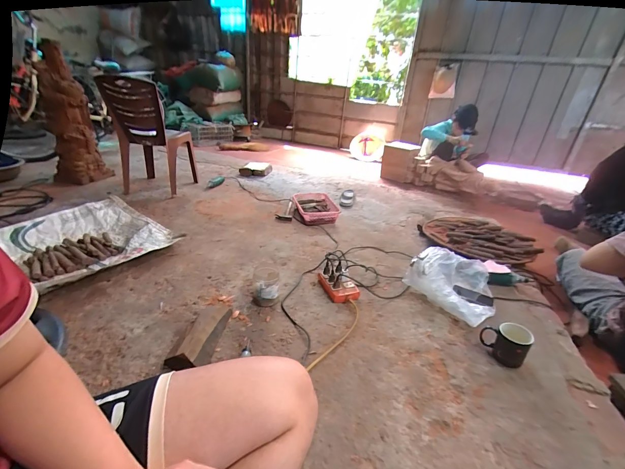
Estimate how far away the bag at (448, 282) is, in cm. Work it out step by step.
Endpoints: (411, 260), (495, 311)
Actual span: about 37.3 cm
Span in the image = sqrt((495 - 411)^2 + (311 - 260)^2) = 98 px
Focal length: about 290 px
Distance from the camera = focal length * actual span / span in the image = 290 * 37.3 / 98 = 110.4 cm
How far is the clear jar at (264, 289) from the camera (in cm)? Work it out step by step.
Endpoints: (266, 267), (266, 307)
Actual span: about 14.1 cm
Span in the image = 307 - 267 = 40 px
Distance from the camera = focal length * actual span / span in the image = 290 * 14.1 / 40 = 102.2 cm
